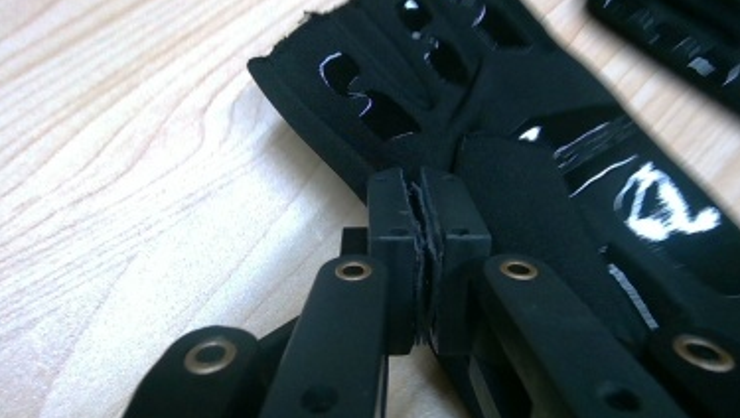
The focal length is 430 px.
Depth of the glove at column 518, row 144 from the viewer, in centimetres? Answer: That's 12.7 centimetres.
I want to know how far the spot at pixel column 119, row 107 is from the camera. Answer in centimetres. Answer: Roughly 12.8 centimetres.
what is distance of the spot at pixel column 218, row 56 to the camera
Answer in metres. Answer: I'd say 0.139 metres.
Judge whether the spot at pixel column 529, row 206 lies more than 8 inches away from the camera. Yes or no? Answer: No
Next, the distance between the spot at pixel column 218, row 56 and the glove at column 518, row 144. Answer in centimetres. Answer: About 9.8 centimetres apart.
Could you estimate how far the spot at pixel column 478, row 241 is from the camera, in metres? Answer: The spot at pixel column 478, row 241 sits about 0.079 metres away.
